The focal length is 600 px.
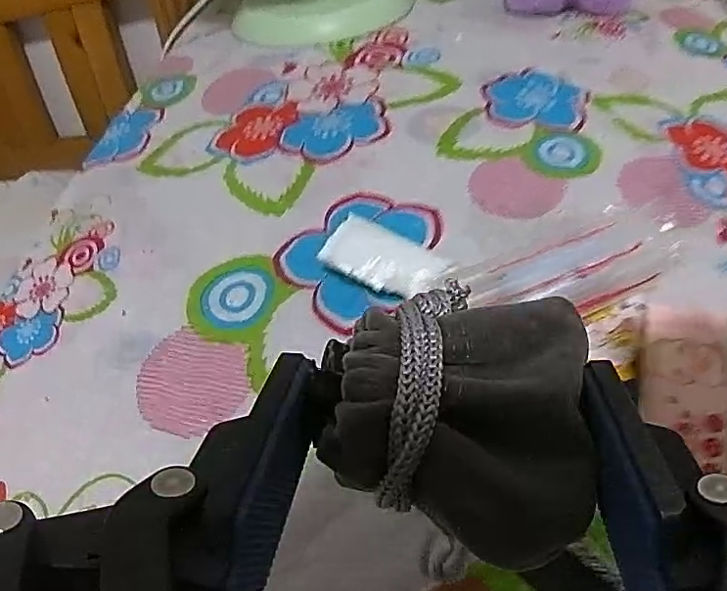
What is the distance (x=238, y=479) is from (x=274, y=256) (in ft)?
0.779

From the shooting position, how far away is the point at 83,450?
0.247 metres

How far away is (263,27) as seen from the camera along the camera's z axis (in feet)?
1.619

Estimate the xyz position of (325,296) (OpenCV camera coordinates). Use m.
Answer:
(-0.018, 0.001, 0.292)

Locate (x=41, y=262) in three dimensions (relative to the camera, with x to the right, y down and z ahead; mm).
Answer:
(-198, -14, 332)

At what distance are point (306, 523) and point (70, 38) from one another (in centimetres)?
69.3

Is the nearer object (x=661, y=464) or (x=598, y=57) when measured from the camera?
(x=661, y=464)

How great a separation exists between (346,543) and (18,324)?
22.2cm

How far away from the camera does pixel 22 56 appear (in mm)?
692

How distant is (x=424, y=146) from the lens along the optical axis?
0.364m

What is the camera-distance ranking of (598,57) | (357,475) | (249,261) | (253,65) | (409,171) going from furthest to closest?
1. (253,65)
2. (598,57)
3. (409,171)
4. (249,261)
5. (357,475)

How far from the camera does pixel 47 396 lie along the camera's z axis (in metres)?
0.269

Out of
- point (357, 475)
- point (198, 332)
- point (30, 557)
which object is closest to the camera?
point (30, 557)

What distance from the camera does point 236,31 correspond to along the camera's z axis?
517 millimetres

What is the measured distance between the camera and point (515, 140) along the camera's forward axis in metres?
0.358

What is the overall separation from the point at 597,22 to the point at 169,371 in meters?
0.449

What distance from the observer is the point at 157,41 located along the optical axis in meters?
0.678

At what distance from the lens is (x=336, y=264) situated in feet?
0.925

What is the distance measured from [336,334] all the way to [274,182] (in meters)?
0.127

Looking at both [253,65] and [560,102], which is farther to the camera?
[253,65]

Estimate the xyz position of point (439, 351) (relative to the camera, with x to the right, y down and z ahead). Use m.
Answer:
(0.013, 0.010, 0.107)

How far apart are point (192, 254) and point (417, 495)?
9.74 inches

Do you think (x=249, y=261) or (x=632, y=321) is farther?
(x=249, y=261)
